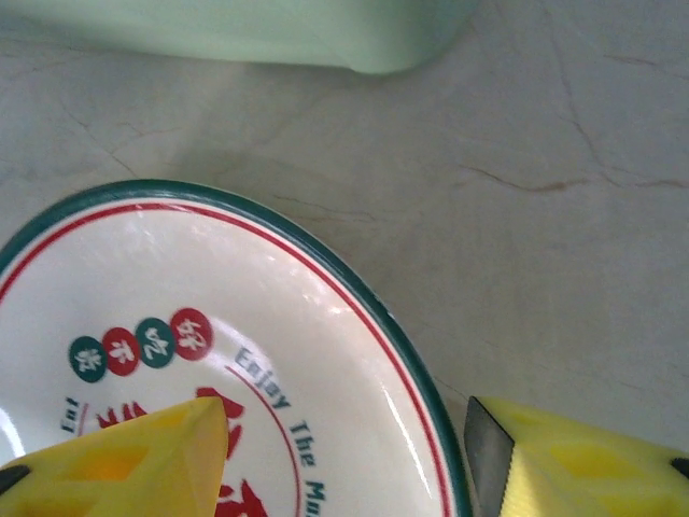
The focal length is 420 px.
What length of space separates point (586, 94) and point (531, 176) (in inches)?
0.85

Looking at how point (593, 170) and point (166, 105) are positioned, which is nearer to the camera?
point (593, 170)

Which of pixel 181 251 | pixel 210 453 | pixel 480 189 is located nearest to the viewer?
pixel 210 453

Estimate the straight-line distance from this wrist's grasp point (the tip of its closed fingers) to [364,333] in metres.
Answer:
0.02

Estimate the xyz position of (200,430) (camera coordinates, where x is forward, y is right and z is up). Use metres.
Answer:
(0.078, -0.026, -0.032)

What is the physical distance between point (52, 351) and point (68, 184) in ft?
0.20

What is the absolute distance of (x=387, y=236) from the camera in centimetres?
11.5

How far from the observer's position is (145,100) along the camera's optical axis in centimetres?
13.6

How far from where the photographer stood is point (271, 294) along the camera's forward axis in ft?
0.40

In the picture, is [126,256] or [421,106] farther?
[126,256]

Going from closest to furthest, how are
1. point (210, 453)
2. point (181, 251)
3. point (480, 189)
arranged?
point (210, 453) < point (480, 189) < point (181, 251)

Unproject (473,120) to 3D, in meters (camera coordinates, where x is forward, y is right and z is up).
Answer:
(0.106, 0.034, 0.035)

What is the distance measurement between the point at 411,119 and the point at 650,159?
56mm

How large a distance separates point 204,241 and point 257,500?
82 millimetres

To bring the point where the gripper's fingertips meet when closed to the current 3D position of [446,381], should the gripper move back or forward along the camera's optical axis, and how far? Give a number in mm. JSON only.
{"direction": "forward", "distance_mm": 20}

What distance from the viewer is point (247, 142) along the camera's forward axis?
125mm

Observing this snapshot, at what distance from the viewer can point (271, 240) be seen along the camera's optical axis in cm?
10.8

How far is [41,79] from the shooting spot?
0.488 ft

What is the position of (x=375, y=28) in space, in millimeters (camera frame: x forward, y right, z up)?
(105, 9, 58)

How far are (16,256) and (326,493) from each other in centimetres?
12.4

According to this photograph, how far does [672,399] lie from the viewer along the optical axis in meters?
0.10

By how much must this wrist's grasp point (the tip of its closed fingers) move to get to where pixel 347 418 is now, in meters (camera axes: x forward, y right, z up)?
(0.028, 0.001, -0.010)

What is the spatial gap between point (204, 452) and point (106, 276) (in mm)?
86

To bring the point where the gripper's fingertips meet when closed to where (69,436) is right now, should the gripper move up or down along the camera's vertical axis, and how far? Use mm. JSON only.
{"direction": "down", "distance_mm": 29}

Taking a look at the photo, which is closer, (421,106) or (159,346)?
(421,106)

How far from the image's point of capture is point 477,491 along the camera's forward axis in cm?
8.8

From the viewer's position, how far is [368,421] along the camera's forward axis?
0.12m
